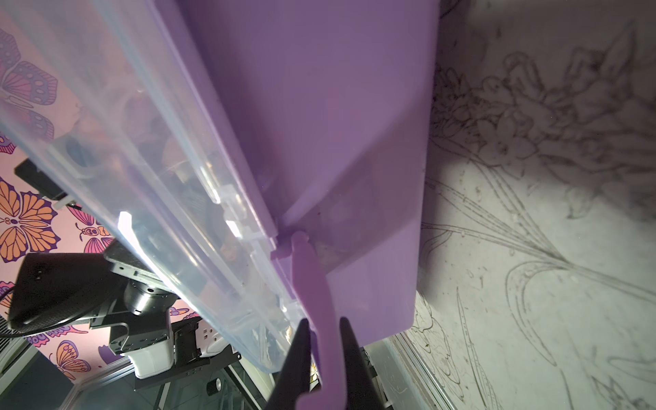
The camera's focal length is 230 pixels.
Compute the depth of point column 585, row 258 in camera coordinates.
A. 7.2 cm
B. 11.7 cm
A

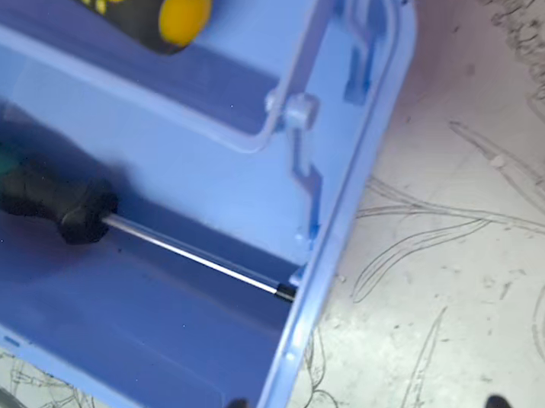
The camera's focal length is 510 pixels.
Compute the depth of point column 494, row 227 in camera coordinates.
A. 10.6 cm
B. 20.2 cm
B

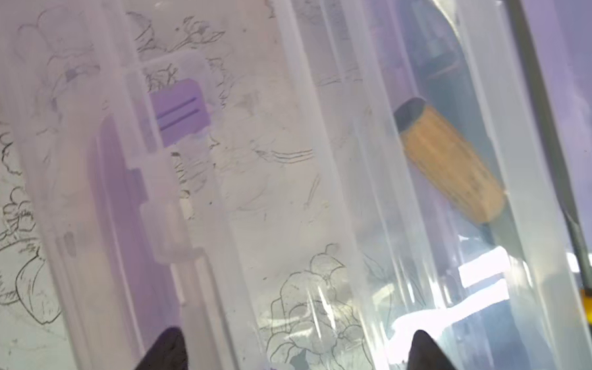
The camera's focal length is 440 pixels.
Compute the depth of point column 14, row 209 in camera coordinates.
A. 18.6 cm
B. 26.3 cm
B

